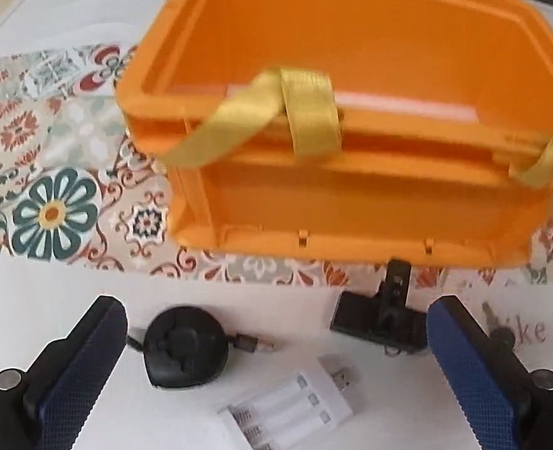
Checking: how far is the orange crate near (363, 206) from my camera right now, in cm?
The range from the camera to the orange crate near (363, 206) is 23.7 centimeters.
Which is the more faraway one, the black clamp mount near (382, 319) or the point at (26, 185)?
Of the black clamp mount near (382, 319) and the point at (26, 185), the one sitting further away is the point at (26, 185).
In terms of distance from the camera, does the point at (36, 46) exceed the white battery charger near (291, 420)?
Yes.
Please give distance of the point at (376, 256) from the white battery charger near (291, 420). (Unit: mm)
The point at (376, 256) and the white battery charger near (291, 420) sit about 128 millimeters from each other.
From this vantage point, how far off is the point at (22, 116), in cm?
The point at (22, 116) lies at roughly 35.6 centimeters from the camera.
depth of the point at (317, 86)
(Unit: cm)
The point at (317, 86) appears at a camera distance of 15.0 centimeters.
